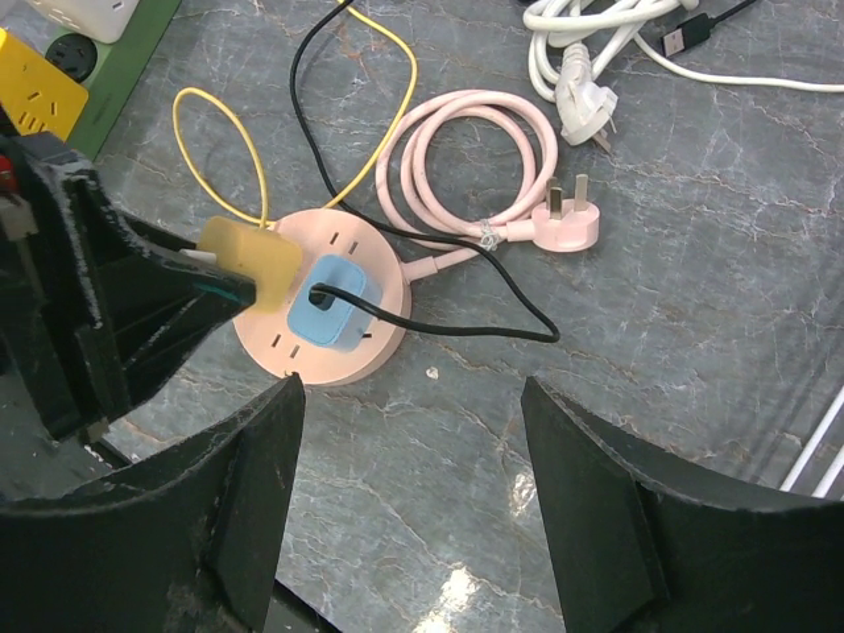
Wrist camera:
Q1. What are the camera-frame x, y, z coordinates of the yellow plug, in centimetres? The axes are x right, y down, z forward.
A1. (-8.5, -2.9, 25.0)

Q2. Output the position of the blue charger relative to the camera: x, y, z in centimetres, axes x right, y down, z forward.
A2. (-3.9, -0.5, 24.1)

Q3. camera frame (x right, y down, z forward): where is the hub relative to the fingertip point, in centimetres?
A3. (-3.2, 0.1, 13.3)

